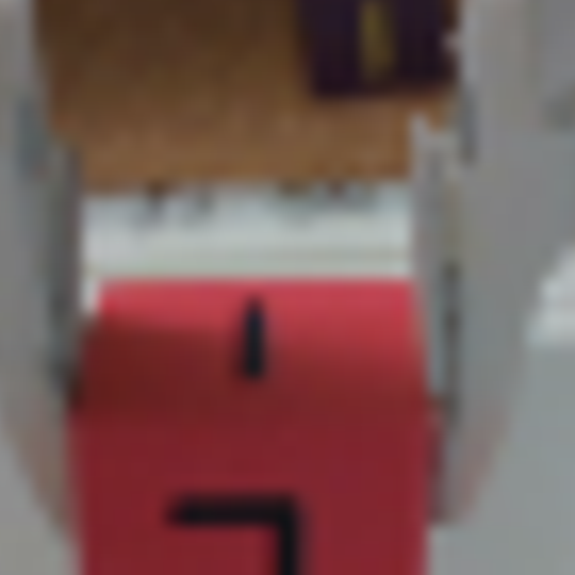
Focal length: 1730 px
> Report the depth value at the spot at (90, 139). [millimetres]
Approximately 393mm.
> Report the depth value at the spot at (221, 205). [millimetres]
Approximately 388mm.
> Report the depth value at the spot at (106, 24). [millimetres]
Approximately 421mm.
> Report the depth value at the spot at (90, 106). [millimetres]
Approximately 401mm.
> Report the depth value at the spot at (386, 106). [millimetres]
Approximately 382mm.
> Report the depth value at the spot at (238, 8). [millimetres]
Approximately 418mm.
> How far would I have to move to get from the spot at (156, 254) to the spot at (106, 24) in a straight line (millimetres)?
Approximately 73mm.
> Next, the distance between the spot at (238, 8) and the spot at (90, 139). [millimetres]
Approximately 53mm.
